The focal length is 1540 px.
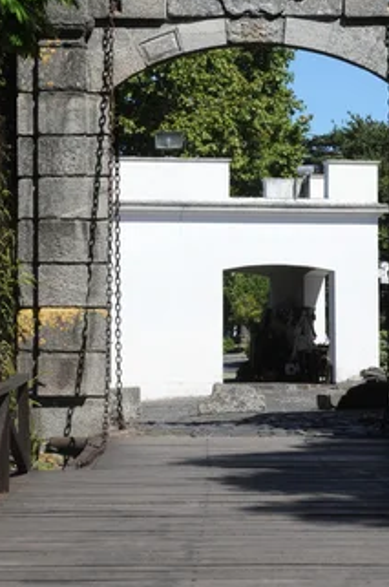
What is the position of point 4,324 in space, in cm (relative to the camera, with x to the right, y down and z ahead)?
(-132, 21, 1073)

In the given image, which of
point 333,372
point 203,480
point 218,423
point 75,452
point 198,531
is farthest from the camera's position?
point 333,372

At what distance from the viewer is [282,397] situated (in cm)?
2120

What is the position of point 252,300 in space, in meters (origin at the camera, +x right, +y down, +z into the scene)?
(1.51, 0.19, 39.75)

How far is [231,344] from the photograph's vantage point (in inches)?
1964

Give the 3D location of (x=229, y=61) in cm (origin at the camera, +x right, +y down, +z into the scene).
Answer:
(70, -465, 3061)

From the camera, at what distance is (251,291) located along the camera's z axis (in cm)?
4005

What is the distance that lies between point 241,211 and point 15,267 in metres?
13.5

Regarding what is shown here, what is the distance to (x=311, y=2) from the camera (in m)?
10.6

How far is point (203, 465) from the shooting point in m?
9.52

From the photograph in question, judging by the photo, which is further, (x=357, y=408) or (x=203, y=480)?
(x=357, y=408)

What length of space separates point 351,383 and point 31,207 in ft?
42.0

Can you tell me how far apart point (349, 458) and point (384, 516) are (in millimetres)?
2283

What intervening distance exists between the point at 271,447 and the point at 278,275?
20.1 meters

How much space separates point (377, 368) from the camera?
2310cm

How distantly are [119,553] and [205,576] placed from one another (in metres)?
0.63

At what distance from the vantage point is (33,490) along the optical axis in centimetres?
833

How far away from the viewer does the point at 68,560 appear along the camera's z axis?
6403 mm

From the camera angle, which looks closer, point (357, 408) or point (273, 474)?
point (273, 474)

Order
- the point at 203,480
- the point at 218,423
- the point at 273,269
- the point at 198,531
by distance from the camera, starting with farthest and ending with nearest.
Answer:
the point at 273,269 > the point at 218,423 > the point at 203,480 > the point at 198,531

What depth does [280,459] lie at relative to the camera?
9748 mm

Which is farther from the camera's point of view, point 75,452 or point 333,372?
point 333,372

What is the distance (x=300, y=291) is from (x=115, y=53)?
1932 cm
